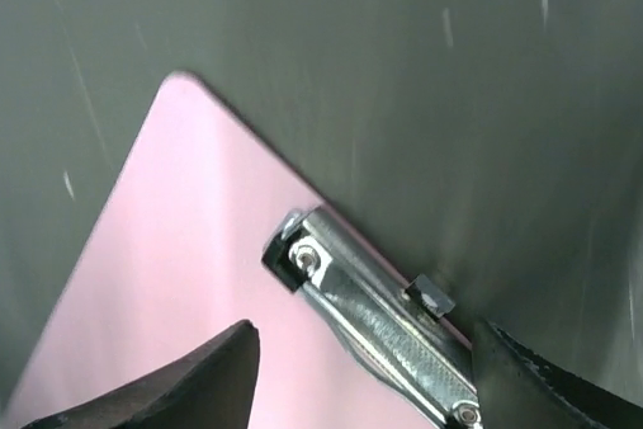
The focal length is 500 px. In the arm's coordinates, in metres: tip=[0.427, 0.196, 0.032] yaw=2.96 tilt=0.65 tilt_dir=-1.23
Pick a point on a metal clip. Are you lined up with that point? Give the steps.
Metal clip: at (389, 323)
Where the gripper would land if it went straight down: (373, 320)
Error right in the image: about 0.006 m
Error up in the image: about 0.000 m
Image right, in the arm's axes = (cos(yaw), sin(yaw)) = (cos(2.96), sin(2.96)) = (-0.984, 0.181)
Image up, in the arm's axes = (-sin(yaw), cos(yaw)) = (-0.181, -0.984)
Move = error right * image right + error up * image up = 0.006 * (-0.984, 0.181) + 0.000 * (-0.181, -0.984) = (-0.006, 0.001) m
New position = tip + move = (0.427, 0.196) + (-0.006, 0.001) = (0.421, 0.197) m
Length of the move = sqrt((-0.006)^2 + 0.001^2) = 0.006 m
Lined up (within 0.02 m)? 0.006 < 0.02, so yes
